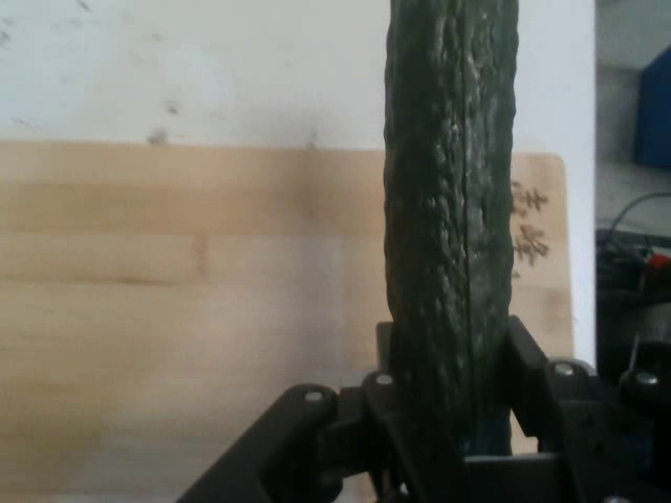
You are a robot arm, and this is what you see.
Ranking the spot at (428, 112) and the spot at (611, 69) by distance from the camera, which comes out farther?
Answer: the spot at (611, 69)
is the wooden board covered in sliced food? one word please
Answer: no
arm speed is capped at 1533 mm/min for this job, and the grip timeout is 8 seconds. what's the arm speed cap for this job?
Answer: the arm speed is capped at 1533 mm/min.
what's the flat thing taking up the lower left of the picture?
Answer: it's a wooden cutting board.
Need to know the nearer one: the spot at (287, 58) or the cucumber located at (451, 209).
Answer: the cucumber located at (451, 209)
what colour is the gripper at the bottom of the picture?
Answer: black
